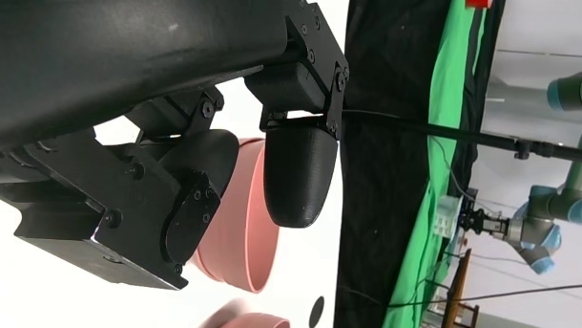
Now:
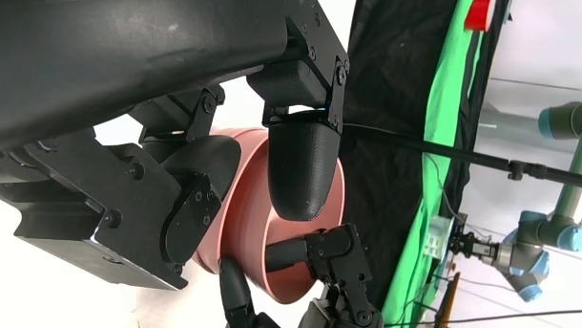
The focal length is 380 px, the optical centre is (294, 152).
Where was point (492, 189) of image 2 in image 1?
[502, 164]
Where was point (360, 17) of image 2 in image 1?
[358, 1]
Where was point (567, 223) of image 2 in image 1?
[577, 196]
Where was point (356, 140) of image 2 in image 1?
[361, 125]
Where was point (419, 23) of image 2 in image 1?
[419, 4]
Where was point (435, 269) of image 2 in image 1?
[446, 247]
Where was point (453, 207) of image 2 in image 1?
[462, 186]
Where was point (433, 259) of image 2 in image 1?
[443, 238]
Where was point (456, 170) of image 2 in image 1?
[463, 149]
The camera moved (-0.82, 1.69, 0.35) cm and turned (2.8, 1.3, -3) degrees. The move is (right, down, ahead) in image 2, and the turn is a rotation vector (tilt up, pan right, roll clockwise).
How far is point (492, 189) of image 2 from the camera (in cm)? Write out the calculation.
In image 1: (502, 164)
Lens distortion: small
Without the rotation = (502, 164) rotated by (-2.8, -1.3, 3) degrees = (490, 193)
Parallax in y = 193 - 189 = 4 px, too small to triangulate
Depth ≈ 193.9 cm
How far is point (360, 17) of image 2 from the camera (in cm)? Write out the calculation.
In image 1: (358, 1)
Lens distortion: small
Without the rotation = (358, 1) rotated by (-2.8, -1.3, 3) degrees = (355, 26)
Parallax in y = 26 - 17 = 9 px, too small to triangulate
Depth ≈ 87.8 cm
